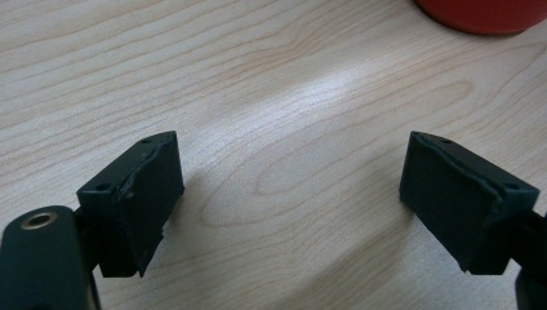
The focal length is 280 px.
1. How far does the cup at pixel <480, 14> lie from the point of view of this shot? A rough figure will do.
125 mm.
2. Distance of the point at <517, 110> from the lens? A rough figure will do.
121 mm.
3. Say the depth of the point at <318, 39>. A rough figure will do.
136 mm.
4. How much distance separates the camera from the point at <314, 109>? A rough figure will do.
119 mm.
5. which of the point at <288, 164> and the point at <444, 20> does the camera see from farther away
The point at <444, 20>.
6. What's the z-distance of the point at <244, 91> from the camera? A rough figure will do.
123 mm.
